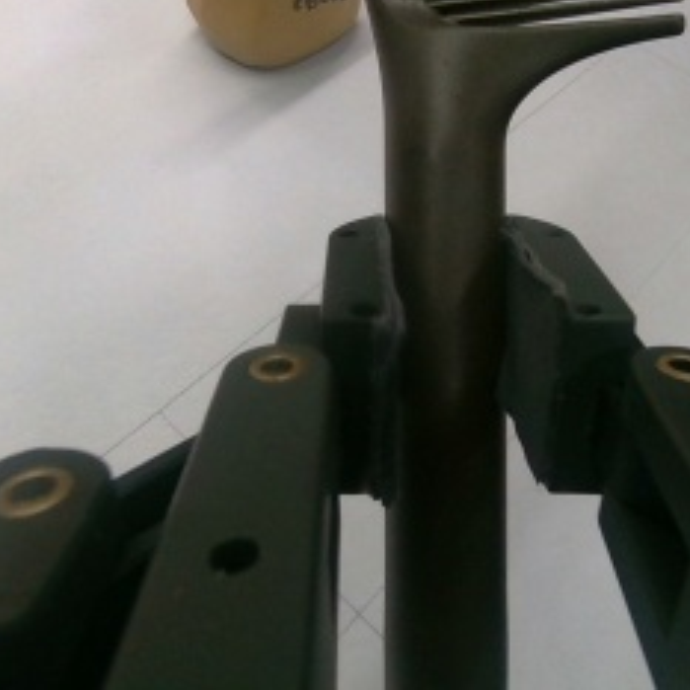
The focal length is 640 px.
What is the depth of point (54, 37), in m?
0.313
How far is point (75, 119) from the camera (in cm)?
28.3
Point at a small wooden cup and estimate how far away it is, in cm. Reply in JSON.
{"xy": [270, 19], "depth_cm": 28.3}
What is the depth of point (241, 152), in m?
0.279
